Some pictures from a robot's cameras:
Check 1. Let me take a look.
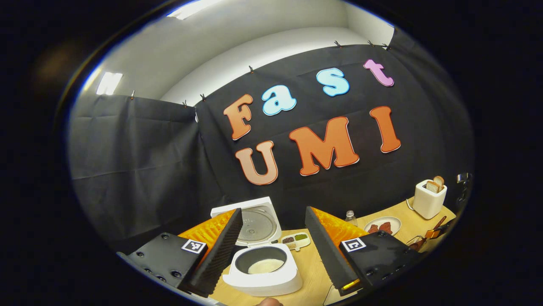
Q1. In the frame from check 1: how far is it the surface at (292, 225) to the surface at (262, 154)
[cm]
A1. 57.7

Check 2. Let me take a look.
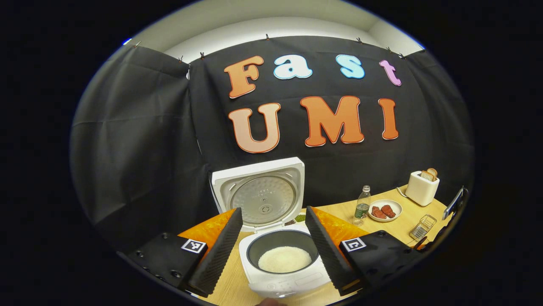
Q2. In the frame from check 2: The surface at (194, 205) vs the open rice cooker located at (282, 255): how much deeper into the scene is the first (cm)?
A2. 39.7

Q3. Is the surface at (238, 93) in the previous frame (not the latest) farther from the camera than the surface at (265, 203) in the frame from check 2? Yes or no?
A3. Yes.

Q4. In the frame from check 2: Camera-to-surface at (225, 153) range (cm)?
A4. 90.0

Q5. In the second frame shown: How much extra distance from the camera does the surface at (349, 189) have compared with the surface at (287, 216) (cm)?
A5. 25.8

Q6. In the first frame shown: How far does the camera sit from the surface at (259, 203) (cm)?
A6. 41.9

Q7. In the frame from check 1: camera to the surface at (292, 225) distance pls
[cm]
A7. 80.2

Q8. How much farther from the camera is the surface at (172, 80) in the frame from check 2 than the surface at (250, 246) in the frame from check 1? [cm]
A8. 15.9

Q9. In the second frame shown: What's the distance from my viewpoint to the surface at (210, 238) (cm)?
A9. 7.7

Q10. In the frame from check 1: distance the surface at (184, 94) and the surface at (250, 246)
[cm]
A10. 188.2

